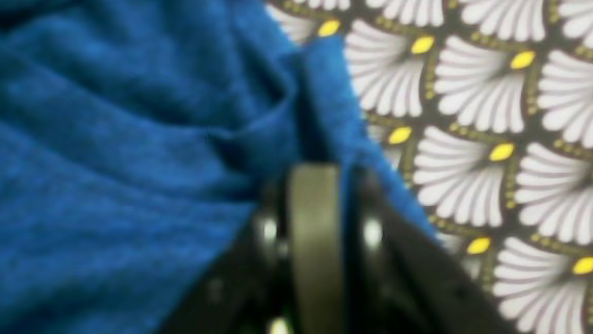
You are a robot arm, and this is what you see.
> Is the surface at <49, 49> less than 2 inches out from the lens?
no
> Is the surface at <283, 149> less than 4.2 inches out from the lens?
no
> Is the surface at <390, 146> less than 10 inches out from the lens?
yes
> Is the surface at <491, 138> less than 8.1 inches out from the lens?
yes
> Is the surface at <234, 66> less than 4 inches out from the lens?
no
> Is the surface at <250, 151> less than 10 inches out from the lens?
yes
